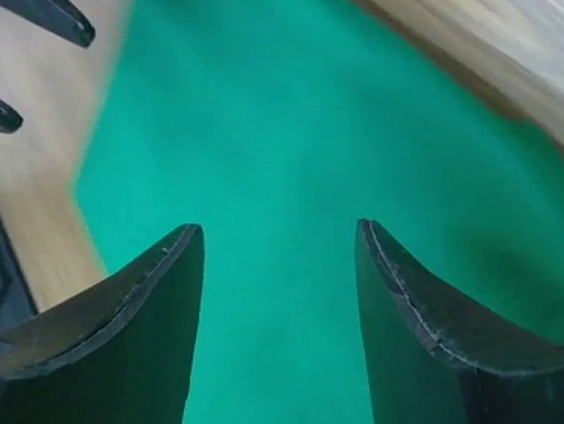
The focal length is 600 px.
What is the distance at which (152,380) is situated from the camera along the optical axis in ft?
0.338

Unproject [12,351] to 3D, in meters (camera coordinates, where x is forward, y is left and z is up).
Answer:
(0.075, 0.032, -0.017)

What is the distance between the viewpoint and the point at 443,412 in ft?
0.211

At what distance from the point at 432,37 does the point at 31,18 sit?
0.445 feet

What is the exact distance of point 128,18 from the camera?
31.0cm

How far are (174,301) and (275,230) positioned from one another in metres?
0.135

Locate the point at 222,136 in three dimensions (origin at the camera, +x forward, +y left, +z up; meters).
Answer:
(0.268, 0.026, 0.034)

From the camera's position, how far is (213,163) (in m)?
0.275

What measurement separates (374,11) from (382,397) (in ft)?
0.471

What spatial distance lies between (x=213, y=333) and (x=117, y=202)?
92 millimetres

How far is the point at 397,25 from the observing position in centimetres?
20.2

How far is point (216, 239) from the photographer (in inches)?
11.04

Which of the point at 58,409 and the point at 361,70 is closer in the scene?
the point at 58,409

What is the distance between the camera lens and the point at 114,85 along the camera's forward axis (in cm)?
32.0

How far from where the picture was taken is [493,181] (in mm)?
178

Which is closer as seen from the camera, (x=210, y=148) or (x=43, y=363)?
(x=43, y=363)

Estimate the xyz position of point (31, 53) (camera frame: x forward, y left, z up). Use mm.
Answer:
(457, 193, 122)

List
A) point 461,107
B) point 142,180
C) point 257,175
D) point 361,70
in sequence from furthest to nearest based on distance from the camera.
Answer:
point 142,180, point 257,175, point 361,70, point 461,107

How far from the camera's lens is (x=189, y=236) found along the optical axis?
0.134m

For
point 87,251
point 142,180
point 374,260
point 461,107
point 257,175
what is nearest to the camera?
point 374,260

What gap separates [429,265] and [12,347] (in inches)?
5.65

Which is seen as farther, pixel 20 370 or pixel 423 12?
pixel 423 12

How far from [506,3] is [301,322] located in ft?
0.468
